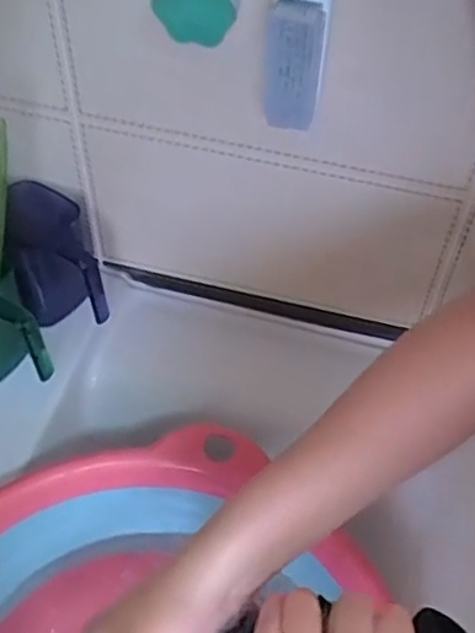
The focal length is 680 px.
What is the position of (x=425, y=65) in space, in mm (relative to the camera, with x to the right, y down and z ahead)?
(117, -155, 424)

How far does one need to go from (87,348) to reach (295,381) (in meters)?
0.188

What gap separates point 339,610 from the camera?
313 millimetres

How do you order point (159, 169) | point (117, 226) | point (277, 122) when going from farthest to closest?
1. point (117, 226)
2. point (159, 169)
3. point (277, 122)

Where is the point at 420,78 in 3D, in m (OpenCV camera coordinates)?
(0.117, -0.151, 0.434)

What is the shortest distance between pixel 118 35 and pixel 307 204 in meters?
0.181

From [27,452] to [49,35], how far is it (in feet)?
1.083

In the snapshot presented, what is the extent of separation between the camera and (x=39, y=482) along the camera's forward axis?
0.483 metres

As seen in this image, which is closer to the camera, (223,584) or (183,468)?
(223,584)

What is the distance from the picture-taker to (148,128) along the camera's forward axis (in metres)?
0.522

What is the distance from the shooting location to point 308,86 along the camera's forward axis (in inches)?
16.48

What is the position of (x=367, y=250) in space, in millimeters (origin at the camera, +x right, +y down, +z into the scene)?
(105, -53, 551)

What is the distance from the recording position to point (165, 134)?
521 millimetres

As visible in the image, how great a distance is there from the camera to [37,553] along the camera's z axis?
1.655ft

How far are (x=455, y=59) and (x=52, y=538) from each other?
0.427 metres

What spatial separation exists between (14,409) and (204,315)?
188 millimetres

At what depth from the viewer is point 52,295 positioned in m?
0.602

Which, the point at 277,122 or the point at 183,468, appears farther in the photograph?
the point at 183,468

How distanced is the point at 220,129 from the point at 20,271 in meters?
0.216

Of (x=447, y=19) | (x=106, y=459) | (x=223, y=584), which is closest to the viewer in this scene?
(x=223, y=584)

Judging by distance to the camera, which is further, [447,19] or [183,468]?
[183,468]

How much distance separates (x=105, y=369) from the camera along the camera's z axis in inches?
24.20

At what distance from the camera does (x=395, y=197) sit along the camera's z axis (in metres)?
0.503
